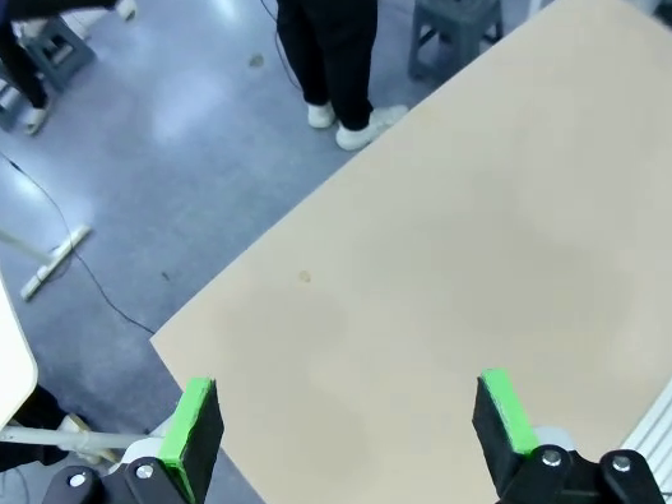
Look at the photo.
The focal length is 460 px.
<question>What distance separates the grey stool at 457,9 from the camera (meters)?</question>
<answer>approximately 1.48 metres</answer>
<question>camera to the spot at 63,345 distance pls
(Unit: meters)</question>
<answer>approximately 1.77 metres</answer>
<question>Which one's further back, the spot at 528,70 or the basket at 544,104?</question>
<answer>no basket in view</answer>
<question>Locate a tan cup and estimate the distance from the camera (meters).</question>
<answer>not in view</answer>
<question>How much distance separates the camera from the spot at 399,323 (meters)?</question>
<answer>approximately 0.64 metres</answer>
